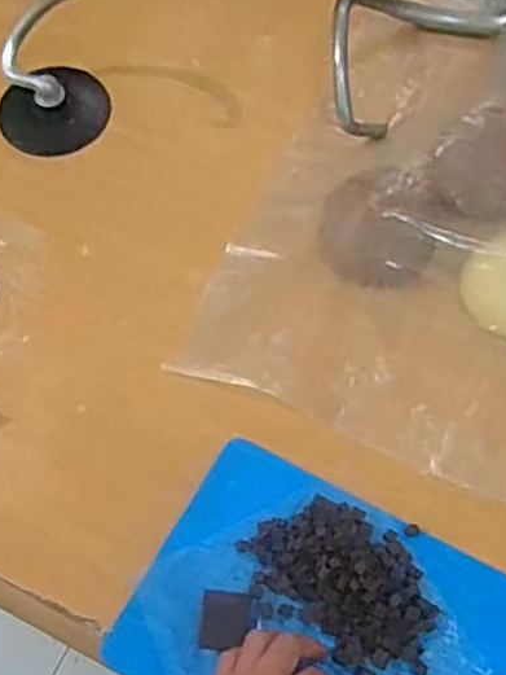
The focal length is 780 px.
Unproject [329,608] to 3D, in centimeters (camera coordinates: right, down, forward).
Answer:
(5.5, 19.4, 54.0)

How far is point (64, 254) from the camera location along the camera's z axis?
710mm

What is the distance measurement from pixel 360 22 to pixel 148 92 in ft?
0.736

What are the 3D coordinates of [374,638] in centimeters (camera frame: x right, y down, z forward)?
(8.6, 21.2, 53.1)

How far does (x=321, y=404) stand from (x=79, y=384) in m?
0.202

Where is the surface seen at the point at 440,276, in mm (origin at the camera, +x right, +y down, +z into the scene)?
(153, -47, 659)

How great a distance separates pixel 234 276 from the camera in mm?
683

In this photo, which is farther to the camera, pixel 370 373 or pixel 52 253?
pixel 52 253

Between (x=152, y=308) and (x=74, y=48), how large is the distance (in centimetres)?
29.7

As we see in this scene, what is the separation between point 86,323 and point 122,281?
52 mm

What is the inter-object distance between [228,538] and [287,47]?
51.4 centimetres

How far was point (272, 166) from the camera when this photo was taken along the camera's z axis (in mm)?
763

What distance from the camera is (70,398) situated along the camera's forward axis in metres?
0.639

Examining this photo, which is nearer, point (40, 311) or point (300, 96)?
point (40, 311)

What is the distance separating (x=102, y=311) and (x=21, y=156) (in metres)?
0.194

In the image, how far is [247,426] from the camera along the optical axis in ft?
1.994

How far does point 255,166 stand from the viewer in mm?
769

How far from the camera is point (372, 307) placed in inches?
25.58

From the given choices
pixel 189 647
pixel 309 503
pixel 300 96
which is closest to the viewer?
pixel 189 647

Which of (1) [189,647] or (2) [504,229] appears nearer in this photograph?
(1) [189,647]

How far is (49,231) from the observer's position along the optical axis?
2.375 ft

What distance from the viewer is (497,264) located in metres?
0.656

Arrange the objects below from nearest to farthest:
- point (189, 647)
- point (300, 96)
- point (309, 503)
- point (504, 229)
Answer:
point (189, 647)
point (309, 503)
point (504, 229)
point (300, 96)
